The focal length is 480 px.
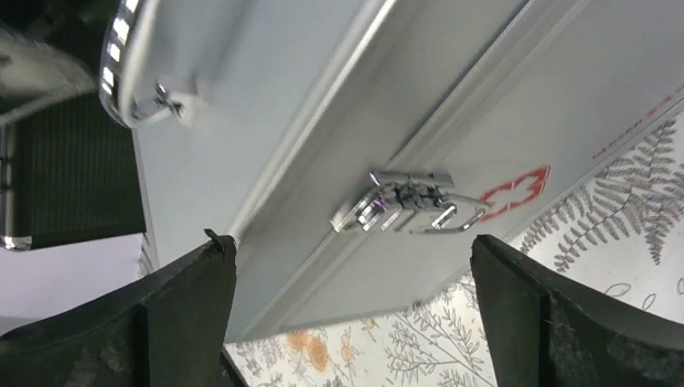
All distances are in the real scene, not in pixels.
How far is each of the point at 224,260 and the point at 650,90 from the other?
0.160m

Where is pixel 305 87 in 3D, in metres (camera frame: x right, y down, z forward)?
(-0.010, -0.030, 0.133)

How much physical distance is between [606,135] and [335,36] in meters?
0.128

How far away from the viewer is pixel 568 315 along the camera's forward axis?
83 mm

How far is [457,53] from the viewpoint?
0.119m

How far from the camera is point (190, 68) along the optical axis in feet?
0.673

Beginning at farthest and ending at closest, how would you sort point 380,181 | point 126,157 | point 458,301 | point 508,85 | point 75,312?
point 126,157, point 458,301, point 380,181, point 508,85, point 75,312

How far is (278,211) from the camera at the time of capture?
158 millimetres

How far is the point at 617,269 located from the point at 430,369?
0.139 meters

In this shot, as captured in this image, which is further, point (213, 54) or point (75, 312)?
point (213, 54)

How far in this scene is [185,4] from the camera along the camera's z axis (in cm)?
21.0

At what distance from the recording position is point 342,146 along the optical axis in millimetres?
142

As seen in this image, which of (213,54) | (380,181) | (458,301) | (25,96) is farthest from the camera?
(458,301)

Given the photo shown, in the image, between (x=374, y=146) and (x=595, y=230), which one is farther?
(x=595, y=230)

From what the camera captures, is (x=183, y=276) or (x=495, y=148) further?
(x=495, y=148)

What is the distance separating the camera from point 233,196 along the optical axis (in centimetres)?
16.7

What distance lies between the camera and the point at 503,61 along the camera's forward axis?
126 mm

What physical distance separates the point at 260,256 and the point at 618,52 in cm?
13.5

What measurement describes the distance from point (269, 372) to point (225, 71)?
0.381 meters

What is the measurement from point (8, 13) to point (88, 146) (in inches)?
6.37

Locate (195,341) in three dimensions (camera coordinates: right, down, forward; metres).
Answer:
(-0.035, 0.035, 0.114)

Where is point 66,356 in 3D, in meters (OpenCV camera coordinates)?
(-0.037, 0.022, 0.066)

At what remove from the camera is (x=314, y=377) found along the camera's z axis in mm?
416
